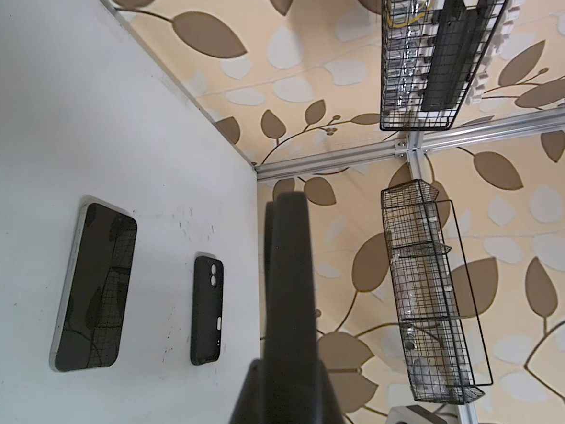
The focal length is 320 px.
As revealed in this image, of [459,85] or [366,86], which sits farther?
[366,86]

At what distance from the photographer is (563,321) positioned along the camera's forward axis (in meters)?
0.628

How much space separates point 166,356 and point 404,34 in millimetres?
442

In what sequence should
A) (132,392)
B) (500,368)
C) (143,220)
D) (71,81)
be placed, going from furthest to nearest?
(500,368)
(143,220)
(132,392)
(71,81)

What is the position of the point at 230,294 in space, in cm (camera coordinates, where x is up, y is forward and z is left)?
(-14.6, 61.8, 9.9)

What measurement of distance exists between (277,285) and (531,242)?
0.811 m

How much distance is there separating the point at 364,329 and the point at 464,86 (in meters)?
0.544

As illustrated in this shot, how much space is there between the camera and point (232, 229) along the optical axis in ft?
2.181

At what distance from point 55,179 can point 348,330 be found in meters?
0.640

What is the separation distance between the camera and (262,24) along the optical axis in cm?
46.9

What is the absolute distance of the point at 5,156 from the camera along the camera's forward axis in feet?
0.868

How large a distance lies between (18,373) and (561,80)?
3.013 feet

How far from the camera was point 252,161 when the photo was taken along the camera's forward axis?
0.863 m

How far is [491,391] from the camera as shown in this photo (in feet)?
2.074

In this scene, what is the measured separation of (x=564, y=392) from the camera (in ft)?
1.971

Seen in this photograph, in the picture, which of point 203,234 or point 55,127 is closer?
point 55,127

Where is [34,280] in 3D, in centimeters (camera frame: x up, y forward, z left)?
(-5.3, 27.7, 20.9)

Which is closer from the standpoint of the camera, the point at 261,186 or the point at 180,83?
the point at 180,83

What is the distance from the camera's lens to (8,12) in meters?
0.278

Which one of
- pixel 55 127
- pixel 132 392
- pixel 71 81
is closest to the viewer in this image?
pixel 55 127

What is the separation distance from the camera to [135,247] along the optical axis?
396mm

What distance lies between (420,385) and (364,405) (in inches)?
7.74

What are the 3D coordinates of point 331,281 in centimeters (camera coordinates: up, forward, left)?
(-15.8, 78.8, -11.9)
